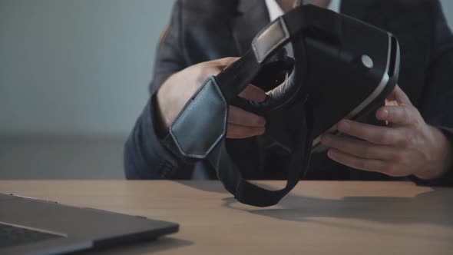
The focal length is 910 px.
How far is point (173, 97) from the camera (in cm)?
122.2
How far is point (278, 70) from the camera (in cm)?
95.5
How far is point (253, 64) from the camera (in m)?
0.890
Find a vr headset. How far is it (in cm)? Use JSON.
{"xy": [293, 93], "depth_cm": 91.8}
